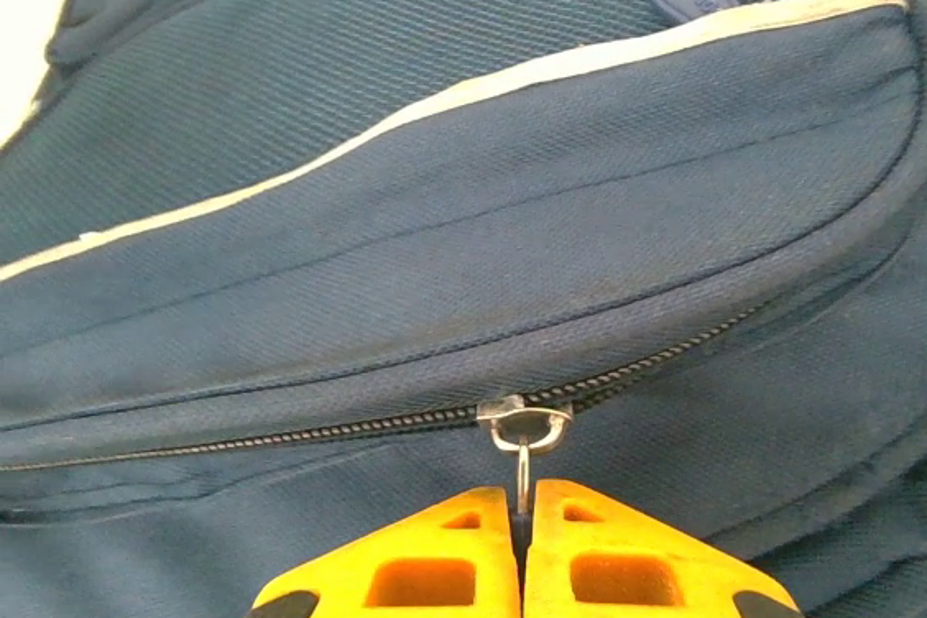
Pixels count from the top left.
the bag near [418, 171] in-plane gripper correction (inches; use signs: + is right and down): [-0.8, -1.5]
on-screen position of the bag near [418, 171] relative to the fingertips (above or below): above
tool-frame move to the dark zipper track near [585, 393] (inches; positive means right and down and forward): [0.4, -0.5, 0.5]
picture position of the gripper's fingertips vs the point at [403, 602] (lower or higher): higher
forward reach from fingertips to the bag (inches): 1.7
